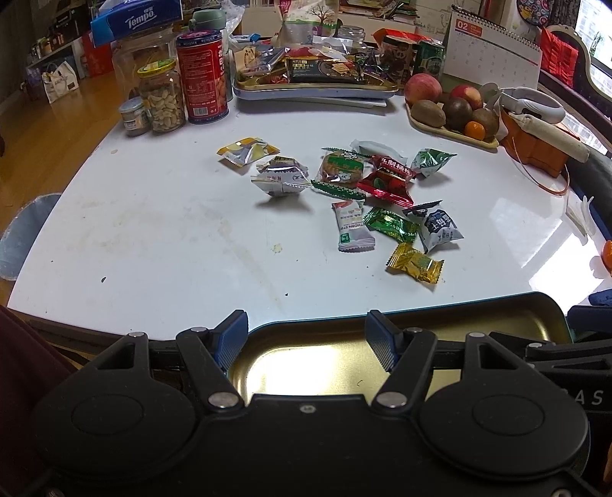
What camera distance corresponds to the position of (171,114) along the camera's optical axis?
0.397m

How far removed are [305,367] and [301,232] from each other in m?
0.138

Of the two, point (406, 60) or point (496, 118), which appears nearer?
point (496, 118)

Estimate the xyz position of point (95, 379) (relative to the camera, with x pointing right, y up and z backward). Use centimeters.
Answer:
(-5.8, -3.6, -5.5)

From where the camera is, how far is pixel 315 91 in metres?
0.436

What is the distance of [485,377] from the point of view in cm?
6.0

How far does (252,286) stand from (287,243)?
58 mm

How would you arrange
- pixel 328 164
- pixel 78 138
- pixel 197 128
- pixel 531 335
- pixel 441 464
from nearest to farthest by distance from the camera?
pixel 441 464 < pixel 531 335 < pixel 328 164 < pixel 197 128 < pixel 78 138

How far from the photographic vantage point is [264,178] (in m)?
0.289

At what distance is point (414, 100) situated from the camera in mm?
470

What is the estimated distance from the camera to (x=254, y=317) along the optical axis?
9.17 inches

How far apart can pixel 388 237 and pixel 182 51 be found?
401 millimetres

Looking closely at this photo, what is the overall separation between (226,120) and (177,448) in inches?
19.09

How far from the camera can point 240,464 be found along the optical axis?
0.133 feet

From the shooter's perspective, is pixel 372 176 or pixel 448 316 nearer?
pixel 448 316

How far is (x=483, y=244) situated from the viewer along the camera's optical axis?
11.62 inches

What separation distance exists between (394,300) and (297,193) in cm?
16.4

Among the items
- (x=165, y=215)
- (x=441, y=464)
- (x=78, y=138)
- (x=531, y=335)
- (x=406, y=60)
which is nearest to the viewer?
(x=441, y=464)

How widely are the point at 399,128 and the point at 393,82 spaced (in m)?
0.113

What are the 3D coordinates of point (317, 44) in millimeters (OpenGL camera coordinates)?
(17, 422, -479)

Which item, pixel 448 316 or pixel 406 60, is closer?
pixel 448 316

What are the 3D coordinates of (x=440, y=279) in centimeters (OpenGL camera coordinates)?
(13.1, -3.1, -26.3)

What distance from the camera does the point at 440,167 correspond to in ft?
1.129
